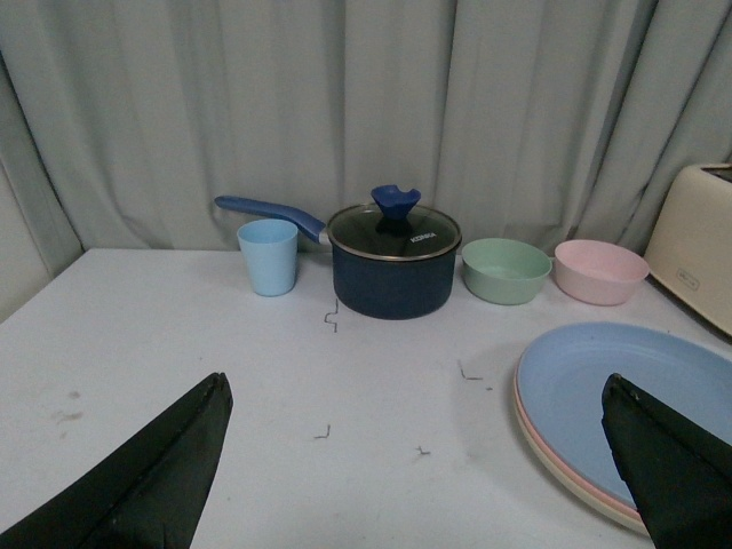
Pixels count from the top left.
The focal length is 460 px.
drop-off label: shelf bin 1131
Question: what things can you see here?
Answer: there's a cup, a lidded saucepan, two small bowls, a stack of plates and part of a cream appliance on a white table, with grey curtains behind.

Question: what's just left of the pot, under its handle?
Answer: that's a light blue cup.

Question: Distance the end effector must still advance to come level with the dark blue lidded saucepan near (x=396, y=262)? I need it in centimeters. Format: JSON
Answer: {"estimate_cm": 37.0}

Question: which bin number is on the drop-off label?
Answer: the label says bin 1131.

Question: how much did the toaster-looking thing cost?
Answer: can't tell from a photo

